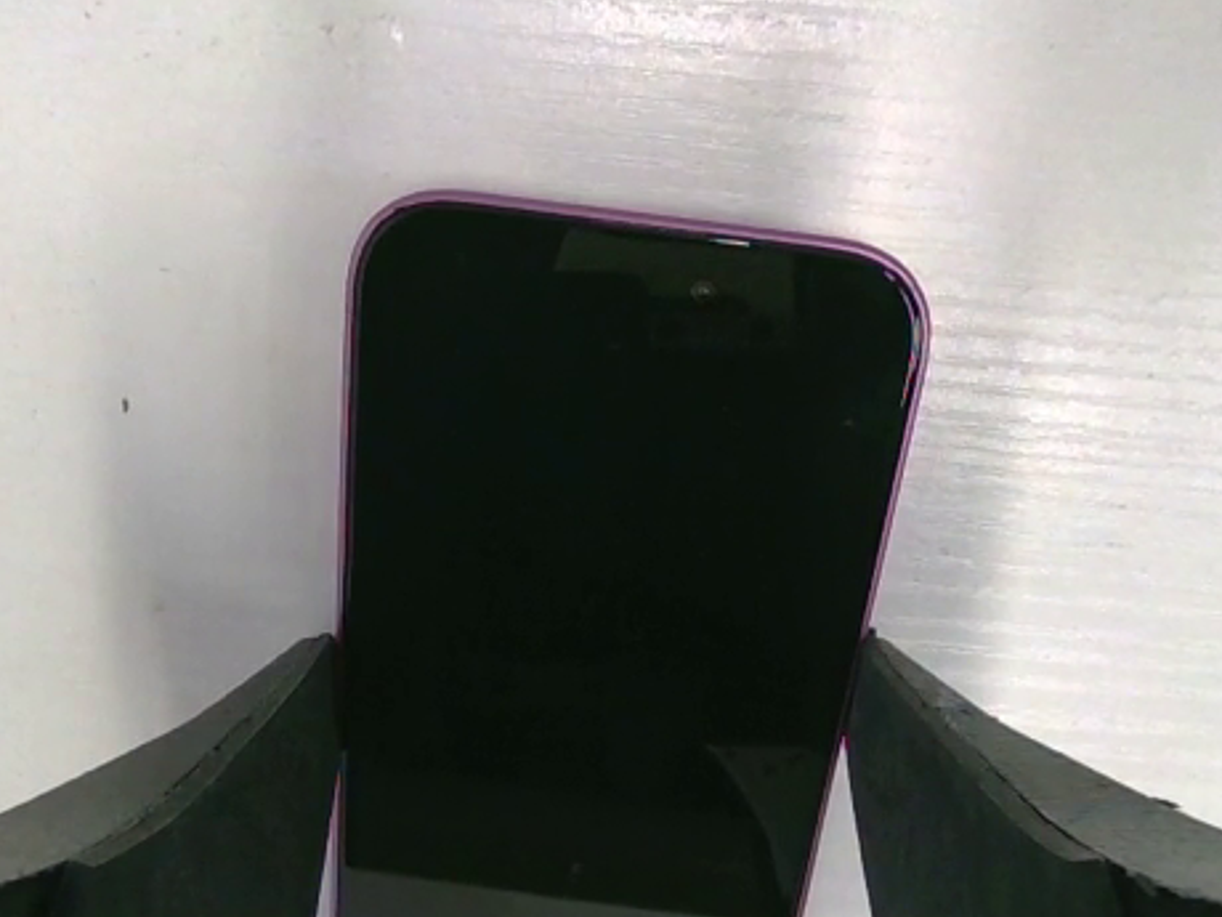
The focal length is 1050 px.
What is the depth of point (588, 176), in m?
0.121
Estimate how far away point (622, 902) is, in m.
0.158
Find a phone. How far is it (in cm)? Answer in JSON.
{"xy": [625, 426], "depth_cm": 12.8}
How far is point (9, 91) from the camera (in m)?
0.118
